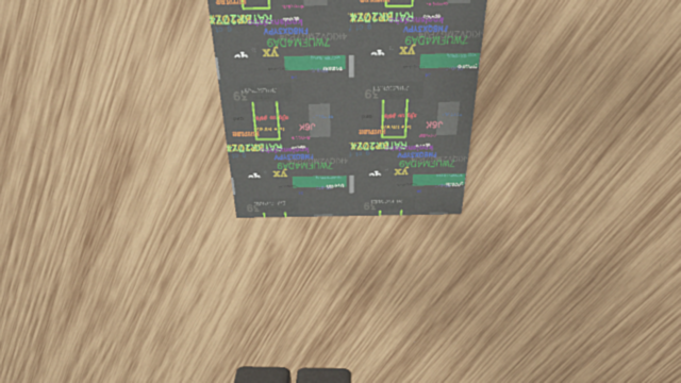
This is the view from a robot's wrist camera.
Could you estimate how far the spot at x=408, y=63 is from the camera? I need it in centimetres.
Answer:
31.3 cm.
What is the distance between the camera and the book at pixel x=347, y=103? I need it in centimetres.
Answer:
32.5 cm or so.
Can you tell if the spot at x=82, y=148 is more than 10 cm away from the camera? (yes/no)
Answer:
yes
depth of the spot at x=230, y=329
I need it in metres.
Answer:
The spot at x=230, y=329 sits about 0.437 m away.
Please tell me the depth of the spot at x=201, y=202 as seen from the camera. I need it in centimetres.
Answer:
It's about 37.6 cm away.
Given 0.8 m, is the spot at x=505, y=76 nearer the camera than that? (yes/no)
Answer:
yes
